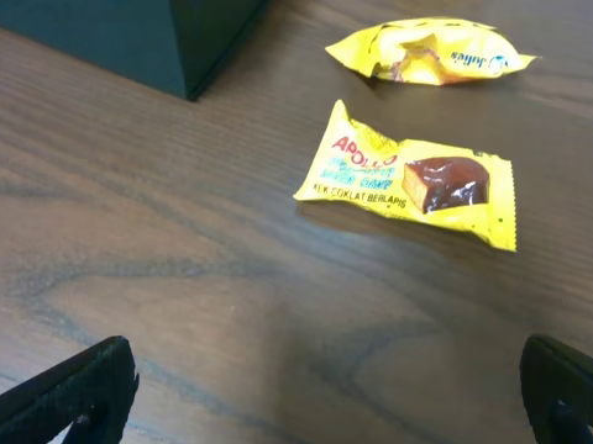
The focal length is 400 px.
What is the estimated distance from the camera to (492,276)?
19.8 centimetres

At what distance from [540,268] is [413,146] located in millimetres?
94

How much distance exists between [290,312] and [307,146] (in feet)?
0.312

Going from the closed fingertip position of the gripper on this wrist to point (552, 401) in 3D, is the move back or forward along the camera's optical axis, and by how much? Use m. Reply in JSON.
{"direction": "back", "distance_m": 0.019}

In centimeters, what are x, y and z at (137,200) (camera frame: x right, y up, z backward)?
(-7.7, 1.1, -20.1)

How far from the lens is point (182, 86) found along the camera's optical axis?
0.726 ft

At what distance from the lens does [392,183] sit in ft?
0.625

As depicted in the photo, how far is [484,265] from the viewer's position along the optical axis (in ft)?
0.658

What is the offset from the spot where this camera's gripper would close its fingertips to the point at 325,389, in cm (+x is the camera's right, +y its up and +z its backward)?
(0.7, -3.6, -7.3)

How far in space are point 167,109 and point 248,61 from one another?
0.062 metres

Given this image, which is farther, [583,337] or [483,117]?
[483,117]

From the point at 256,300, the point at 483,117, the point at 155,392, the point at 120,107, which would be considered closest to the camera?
the point at 155,392

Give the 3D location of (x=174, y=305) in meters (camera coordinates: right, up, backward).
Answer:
(-0.053, -0.036, -0.179)

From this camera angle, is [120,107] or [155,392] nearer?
[155,392]

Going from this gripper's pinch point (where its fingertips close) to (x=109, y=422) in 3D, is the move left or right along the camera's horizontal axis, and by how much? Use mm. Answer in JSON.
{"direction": "left", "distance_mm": 47}

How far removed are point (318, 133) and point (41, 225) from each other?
0.478 ft

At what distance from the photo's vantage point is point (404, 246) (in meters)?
0.202

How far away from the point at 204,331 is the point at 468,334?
0.121 m

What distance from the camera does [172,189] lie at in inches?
8.10

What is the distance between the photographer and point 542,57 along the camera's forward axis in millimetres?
282

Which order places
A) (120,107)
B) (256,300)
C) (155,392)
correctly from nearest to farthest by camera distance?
(155,392) < (256,300) < (120,107)

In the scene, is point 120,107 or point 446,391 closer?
point 446,391

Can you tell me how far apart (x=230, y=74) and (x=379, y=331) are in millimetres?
173

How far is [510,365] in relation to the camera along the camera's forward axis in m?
0.178

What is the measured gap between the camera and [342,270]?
0.193 metres

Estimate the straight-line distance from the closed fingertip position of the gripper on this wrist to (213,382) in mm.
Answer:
87

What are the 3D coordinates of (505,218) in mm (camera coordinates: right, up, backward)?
(105, 2, -194)
